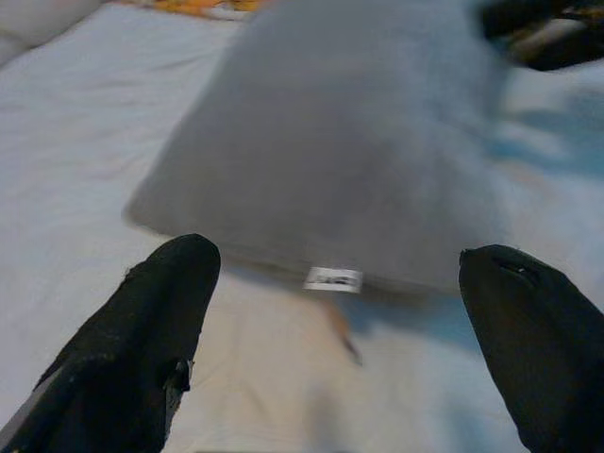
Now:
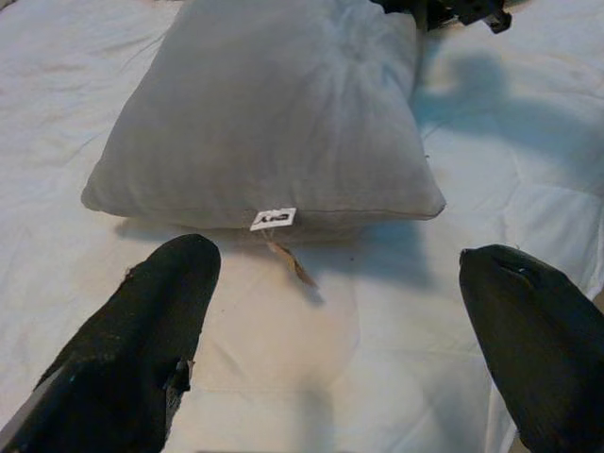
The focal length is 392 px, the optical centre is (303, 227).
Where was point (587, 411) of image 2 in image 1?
on the gripper
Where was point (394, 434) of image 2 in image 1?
out of view
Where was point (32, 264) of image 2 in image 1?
[70, 275]
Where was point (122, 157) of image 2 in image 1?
[169, 179]
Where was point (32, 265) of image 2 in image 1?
[70, 276]
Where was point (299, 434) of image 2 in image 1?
out of view
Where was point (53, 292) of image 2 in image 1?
[87, 306]
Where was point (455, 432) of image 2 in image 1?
out of view
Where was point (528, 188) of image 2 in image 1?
[595, 241]
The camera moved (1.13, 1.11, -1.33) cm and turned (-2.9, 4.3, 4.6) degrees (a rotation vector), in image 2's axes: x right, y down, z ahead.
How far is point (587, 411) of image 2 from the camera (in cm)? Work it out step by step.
Same point in image 1: it moves with the camera, so can't triangulate
Depth ≈ 6.2 cm
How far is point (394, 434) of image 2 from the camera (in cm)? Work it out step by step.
Same point in image 1: out of view, so can't triangulate
Depth ≈ 23.7 cm
